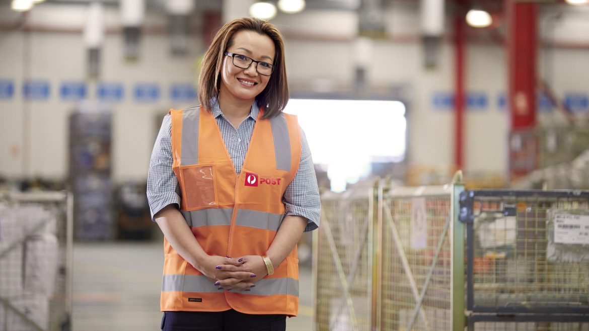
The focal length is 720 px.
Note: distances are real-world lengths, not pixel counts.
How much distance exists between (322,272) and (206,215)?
295cm

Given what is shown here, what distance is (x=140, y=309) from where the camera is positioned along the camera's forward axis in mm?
8344

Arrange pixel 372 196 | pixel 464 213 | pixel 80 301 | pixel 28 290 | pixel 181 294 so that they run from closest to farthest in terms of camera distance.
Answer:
pixel 181 294, pixel 464 213, pixel 372 196, pixel 28 290, pixel 80 301

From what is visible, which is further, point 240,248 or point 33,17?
point 33,17

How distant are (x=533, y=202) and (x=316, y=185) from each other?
1.39m

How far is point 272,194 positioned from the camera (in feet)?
7.88

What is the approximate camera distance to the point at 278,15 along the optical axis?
69.1 feet

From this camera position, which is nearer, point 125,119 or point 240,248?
point 240,248

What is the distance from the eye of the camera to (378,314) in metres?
4.21

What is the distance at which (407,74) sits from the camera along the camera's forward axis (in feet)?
70.0

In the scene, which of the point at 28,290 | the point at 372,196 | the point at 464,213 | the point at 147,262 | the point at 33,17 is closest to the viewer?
the point at 464,213

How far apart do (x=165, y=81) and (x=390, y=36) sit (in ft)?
22.1

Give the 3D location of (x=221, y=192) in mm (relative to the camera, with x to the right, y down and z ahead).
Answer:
(-239, 88, 2346)

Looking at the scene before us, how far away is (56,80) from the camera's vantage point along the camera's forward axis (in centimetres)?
2014

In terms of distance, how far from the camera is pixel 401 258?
13.0 feet

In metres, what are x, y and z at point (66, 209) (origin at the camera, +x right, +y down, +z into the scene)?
(-1.74, 0.34, 5.48)

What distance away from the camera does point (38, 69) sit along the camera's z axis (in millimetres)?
20156

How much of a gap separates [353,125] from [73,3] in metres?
8.68

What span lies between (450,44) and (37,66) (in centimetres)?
1204

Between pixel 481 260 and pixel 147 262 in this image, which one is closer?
pixel 481 260

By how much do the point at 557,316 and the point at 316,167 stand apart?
577 inches

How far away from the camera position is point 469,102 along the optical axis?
70.0 ft

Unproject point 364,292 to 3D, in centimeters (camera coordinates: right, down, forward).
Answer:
(43, 79, 447)
